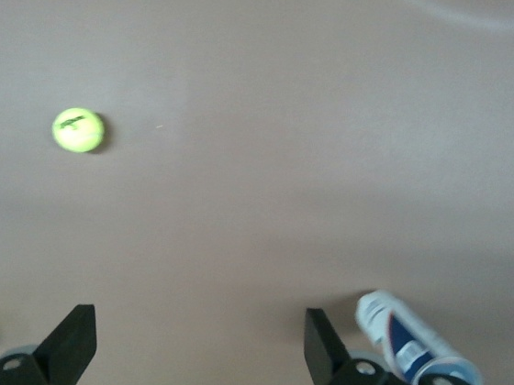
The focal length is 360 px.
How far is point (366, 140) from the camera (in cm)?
58.1
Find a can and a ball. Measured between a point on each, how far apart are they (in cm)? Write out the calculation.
Can: pixel (415, 350), depth ≈ 44.5 cm
Ball: pixel (78, 129), depth ≈ 53.0 cm
Gap in the image plane ≈ 54.5 cm
Depth gap = 53.0 − 44.5 = 8.5 cm
Straight-line distance = √(gap in the image plane² + depth gap²) = √(54.5² + 8.5²) = 55.2 cm
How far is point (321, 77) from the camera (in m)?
0.568
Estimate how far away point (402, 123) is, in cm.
57.6
